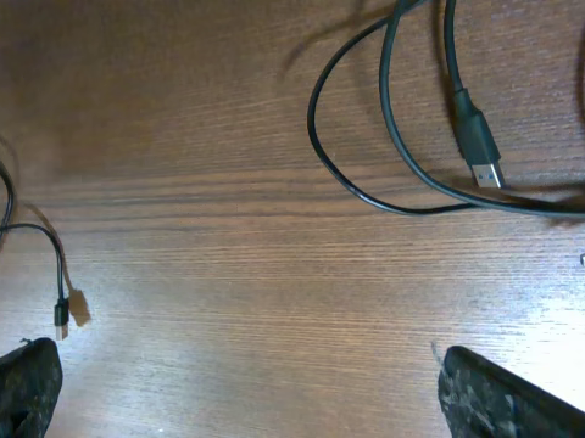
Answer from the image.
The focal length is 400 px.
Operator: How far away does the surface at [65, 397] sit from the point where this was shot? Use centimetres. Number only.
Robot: 33.7
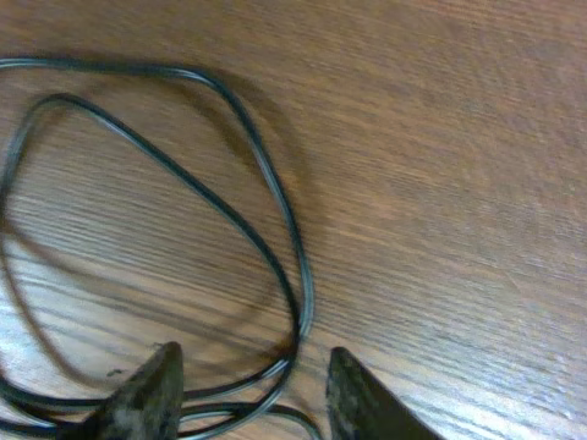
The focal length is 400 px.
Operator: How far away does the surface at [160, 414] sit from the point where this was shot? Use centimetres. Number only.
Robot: 7.2
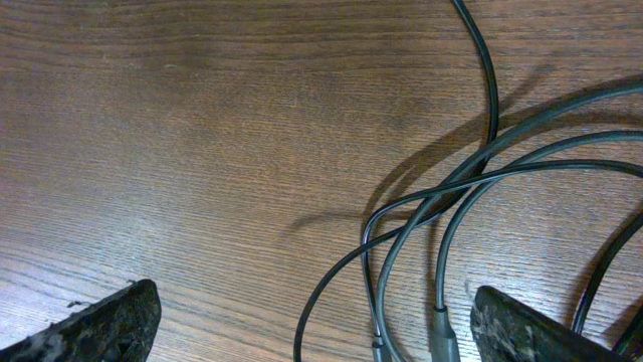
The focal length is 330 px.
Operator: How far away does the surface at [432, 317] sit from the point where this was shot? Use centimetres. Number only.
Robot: 16.9
